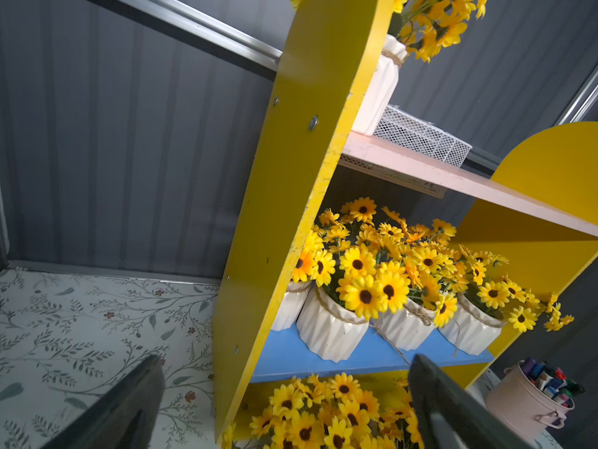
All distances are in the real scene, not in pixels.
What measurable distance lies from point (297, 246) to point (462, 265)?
0.32 metres

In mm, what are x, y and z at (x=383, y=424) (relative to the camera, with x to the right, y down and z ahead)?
(104, 232, 318)

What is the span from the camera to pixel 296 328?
0.37 meters

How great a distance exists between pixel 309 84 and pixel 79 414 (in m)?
0.46

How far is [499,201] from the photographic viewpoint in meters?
0.28

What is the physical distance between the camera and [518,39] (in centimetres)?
56.1

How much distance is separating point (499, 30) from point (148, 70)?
0.68 m

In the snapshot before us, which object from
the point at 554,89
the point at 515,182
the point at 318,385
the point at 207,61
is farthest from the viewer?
the point at 554,89

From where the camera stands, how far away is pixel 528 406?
532 millimetres

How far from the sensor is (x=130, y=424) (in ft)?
0.24

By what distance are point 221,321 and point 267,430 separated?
0.18 metres

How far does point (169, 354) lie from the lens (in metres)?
0.41

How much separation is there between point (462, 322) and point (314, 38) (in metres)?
0.49

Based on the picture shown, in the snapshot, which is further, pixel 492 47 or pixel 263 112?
pixel 492 47

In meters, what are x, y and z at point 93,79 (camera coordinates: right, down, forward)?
(-0.326, -0.215, 0.377)

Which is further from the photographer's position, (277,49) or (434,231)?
(434,231)

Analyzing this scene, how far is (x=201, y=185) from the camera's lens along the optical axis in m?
0.51

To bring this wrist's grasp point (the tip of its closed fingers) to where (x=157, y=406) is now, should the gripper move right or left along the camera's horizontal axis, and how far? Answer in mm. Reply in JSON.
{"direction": "left", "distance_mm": 46}

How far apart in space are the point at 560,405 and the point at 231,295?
64.8cm

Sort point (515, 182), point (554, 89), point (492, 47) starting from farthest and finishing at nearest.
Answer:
point (554, 89) → point (492, 47) → point (515, 182)

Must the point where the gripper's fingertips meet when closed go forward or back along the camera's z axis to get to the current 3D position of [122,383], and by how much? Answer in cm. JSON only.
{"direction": "back", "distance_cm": 2.1}

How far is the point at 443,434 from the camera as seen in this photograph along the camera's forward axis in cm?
8.2

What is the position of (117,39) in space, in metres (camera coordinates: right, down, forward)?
(-0.277, -0.263, 0.365)

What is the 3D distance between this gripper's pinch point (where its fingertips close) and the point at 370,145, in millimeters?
155

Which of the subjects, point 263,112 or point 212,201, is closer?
point 263,112

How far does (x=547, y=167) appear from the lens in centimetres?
47.6

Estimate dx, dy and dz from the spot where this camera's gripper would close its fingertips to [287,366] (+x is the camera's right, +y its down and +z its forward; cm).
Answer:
(-1.0, 11.6, 21.9)
